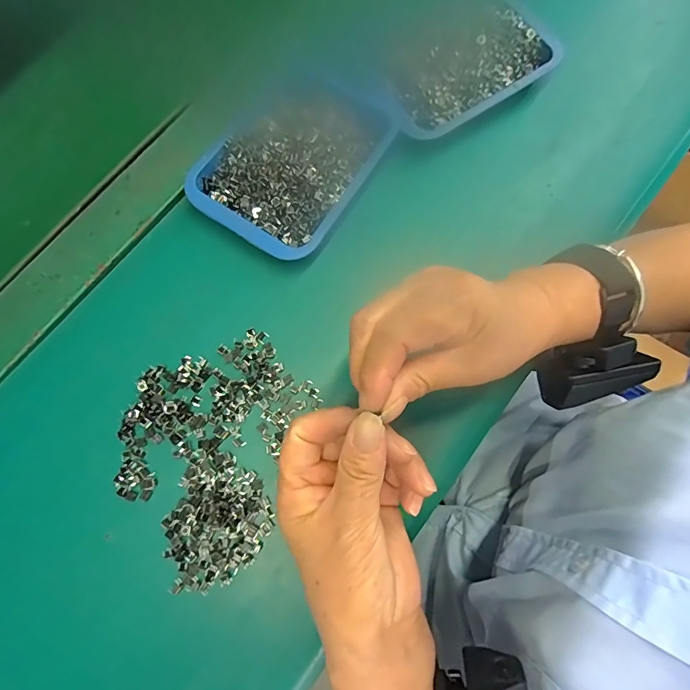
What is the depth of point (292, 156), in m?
0.330
